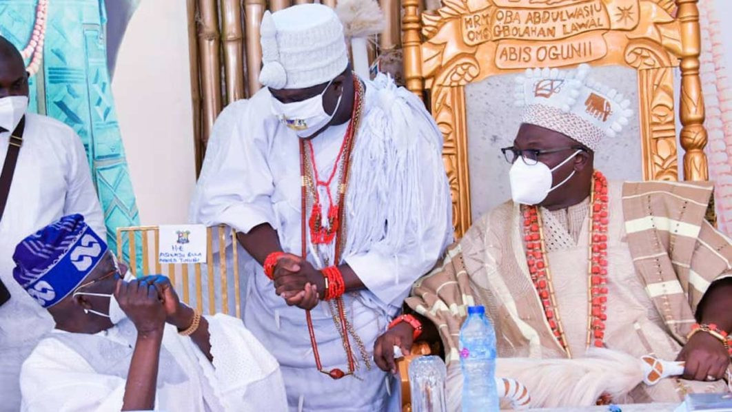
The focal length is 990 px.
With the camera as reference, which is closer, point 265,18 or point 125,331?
point 125,331

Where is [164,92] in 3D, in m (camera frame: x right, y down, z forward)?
(-0.96, -0.54, 4.70)

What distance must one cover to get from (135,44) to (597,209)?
231 centimetres

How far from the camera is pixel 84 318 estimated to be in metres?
2.58

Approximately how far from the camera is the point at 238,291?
367 cm

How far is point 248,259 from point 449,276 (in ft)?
2.62

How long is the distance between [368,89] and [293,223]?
0.58 metres

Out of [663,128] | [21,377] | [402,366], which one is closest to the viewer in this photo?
[21,377]

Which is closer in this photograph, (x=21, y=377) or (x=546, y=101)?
(x=21, y=377)

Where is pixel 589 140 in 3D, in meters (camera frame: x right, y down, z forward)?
(0.81, -0.23, 3.57)

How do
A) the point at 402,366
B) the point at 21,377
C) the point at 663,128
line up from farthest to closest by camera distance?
the point at 663,128 → the point at 402,366 → the point at 21,377

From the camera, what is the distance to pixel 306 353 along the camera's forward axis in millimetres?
3604

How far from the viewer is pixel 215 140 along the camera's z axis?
12.9 ft

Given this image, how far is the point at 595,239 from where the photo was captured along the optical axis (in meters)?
3.52

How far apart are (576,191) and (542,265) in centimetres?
31

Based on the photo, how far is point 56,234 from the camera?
8.26ft

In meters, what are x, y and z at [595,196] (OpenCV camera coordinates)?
(0.84, -0.04, 3.61)

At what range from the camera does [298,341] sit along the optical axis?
11.9 ft

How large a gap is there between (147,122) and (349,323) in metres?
1.64

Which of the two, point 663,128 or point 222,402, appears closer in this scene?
point 222,402

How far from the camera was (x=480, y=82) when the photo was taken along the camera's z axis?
14.2 ft

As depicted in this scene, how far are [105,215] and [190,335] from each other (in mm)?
1816

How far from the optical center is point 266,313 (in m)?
3.71
